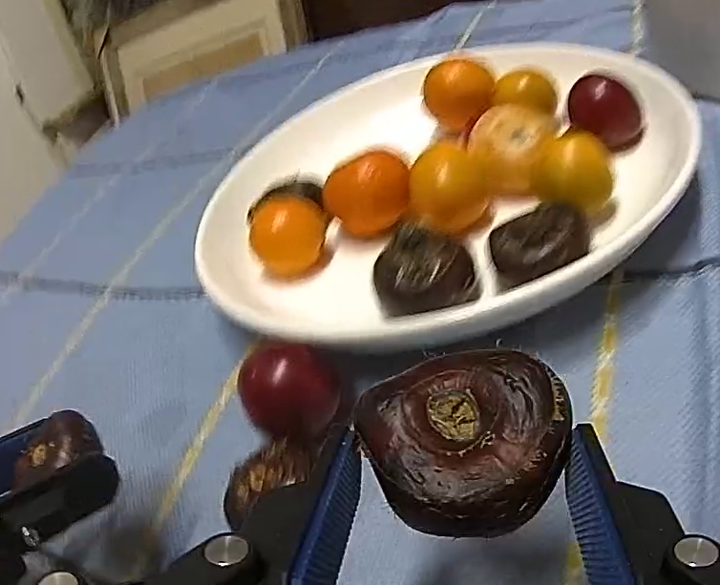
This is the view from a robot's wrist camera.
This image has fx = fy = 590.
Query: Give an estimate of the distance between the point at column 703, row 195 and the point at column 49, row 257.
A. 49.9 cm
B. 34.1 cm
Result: A.
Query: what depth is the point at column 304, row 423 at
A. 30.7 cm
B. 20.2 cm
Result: B.
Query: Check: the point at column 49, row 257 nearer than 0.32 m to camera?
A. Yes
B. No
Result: B.
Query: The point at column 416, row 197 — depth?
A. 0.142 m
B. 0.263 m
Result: B.
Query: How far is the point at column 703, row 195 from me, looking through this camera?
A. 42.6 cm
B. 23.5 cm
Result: B.
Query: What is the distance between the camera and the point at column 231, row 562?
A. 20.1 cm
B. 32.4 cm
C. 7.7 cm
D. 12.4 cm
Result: C.
